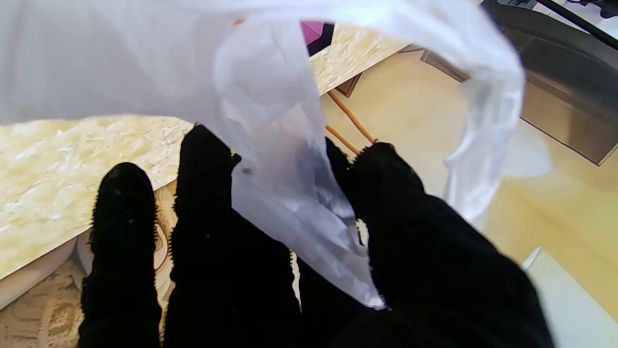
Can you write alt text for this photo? Black gripper fingers up close with thin, translucent white plastic, above a pale tabletop and a yellowish floor.
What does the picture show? It shows a close-up of dark, fuzzy-edged fingers by a crumpled piece of thin white plastic, with a light speckled surface and a shiny tan floor behind.
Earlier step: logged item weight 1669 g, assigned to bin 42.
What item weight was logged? 1669 g
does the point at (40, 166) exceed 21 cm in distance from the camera yes
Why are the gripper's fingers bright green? The fingers are actually black, not green.
